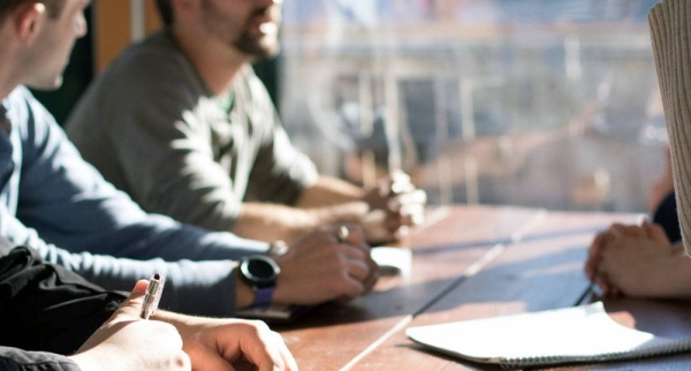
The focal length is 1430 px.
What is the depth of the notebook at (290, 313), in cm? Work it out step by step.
Endpoints: (242, 318), (410, 251)
True span ~ 22.3 cm
Span in pixels = sqrt((410 - 242)**2 + (318 - 251)**2) = 181 px
Distance from the camera = focal length * true span / span in pixels = 1430 * 22.3 / 181 = 176.2 cm
